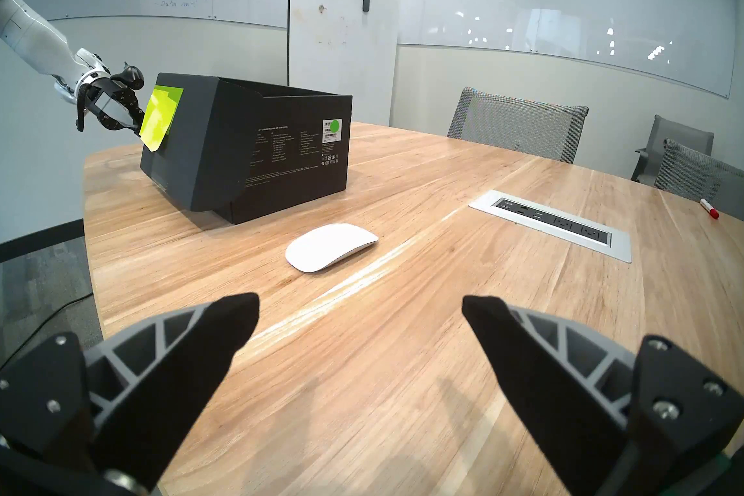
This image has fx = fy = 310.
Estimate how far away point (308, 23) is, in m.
2.05
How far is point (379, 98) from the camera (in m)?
2.79
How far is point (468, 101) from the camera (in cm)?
114.6
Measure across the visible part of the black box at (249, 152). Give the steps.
Physical size ≈ 27.1 cm
Opposite edges: (162, 141), (347, 166)
Apparent size = √((347 − 162)² + (166 − 141)²) = 187 px
